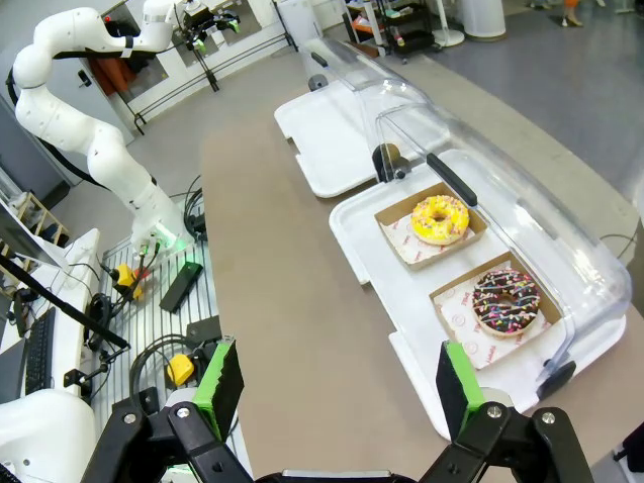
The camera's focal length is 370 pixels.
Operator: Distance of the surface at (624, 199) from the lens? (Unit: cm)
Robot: 140.8 cm.
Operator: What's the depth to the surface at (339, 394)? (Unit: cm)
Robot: 47.5 cm.
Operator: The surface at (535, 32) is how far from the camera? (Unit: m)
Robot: 2.738 m.
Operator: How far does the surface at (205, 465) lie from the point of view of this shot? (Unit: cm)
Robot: 8.0 cm.
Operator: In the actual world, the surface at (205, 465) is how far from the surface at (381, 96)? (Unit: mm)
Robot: 591 mm.
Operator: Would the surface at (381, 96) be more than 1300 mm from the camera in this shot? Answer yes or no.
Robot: No.
